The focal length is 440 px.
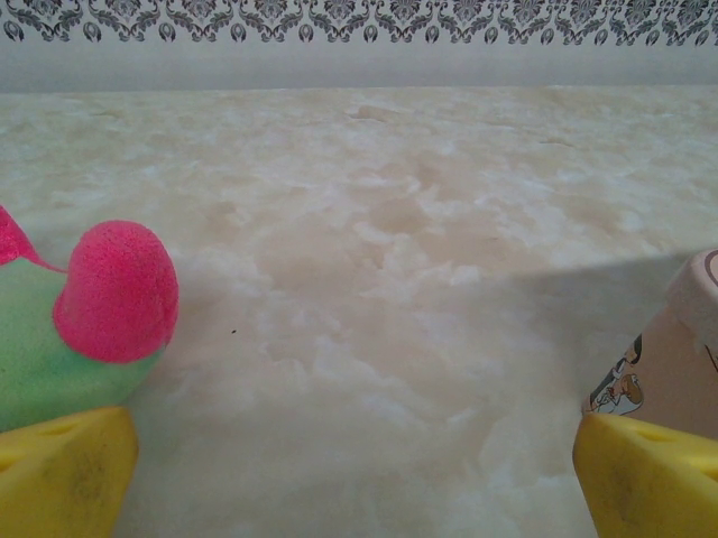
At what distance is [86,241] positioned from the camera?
0.132m

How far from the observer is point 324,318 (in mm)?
217

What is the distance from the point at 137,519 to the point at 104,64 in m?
0.384

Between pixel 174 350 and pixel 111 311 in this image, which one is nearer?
pixel 111 311

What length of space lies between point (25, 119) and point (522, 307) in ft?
1.275

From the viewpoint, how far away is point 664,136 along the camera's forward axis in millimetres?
383

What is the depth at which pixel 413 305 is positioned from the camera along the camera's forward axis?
0.743 feet

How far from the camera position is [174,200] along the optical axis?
279mm

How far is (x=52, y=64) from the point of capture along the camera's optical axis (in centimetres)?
37.8

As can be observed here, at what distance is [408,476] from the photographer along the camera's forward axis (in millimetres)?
165

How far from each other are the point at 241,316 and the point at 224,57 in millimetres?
290

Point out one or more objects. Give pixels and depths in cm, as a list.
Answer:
- tin [673,336]: 13.9 cm

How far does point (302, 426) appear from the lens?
17.7cm

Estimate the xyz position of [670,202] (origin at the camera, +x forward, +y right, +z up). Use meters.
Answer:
(0.308, 0.225, 0.050)

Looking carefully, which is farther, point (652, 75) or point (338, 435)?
point (652, 75)

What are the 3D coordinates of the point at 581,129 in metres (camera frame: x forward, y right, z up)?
(0.383, 0.201, 0.125)

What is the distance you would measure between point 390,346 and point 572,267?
125 millimetres

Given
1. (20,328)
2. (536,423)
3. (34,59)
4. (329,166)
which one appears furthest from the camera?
(34,59)
